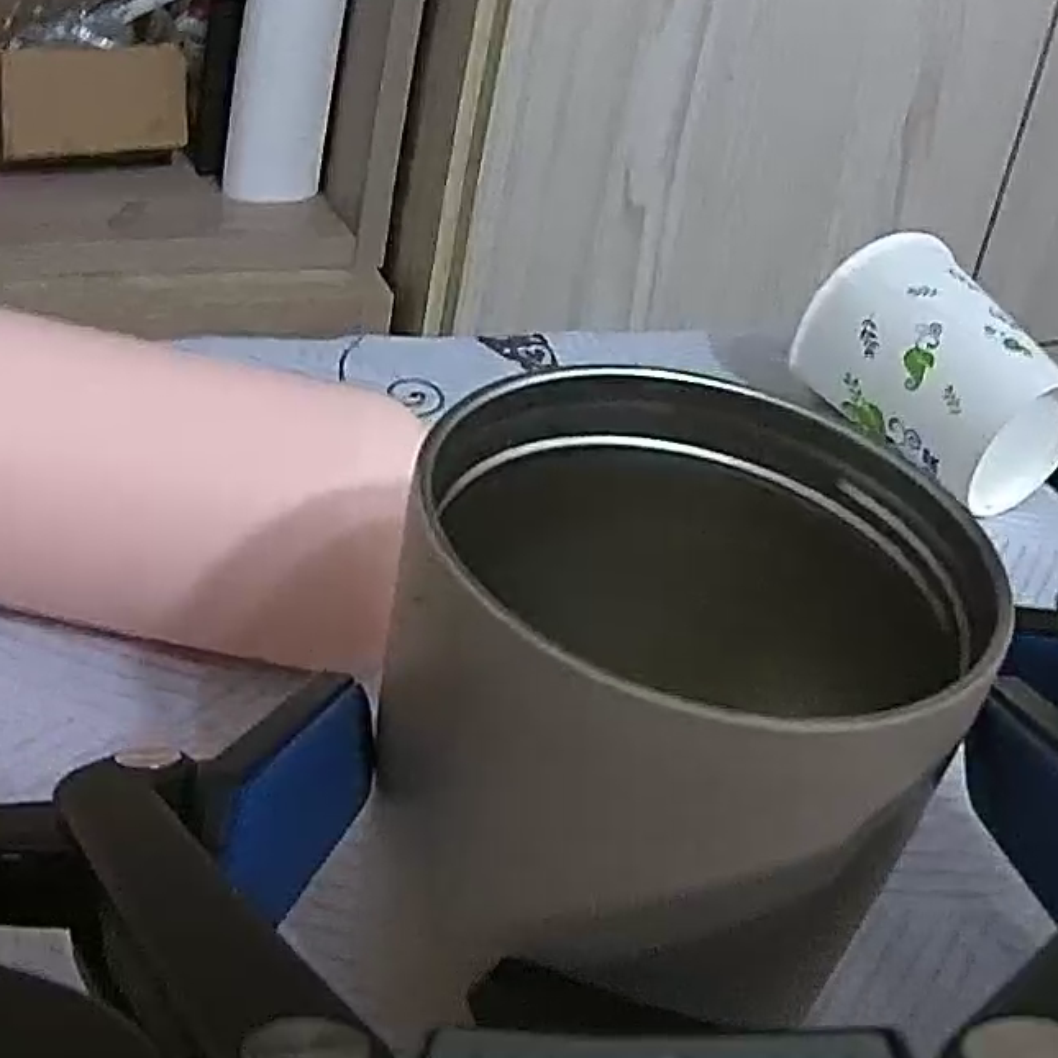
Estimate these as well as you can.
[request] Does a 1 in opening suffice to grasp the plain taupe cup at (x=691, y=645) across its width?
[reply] nope
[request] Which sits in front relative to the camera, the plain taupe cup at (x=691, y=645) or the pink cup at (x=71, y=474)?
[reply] the plain taupe cup
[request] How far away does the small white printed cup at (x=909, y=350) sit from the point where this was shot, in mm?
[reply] 380 mm
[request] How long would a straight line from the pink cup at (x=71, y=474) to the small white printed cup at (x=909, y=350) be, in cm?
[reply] 25.5 cm
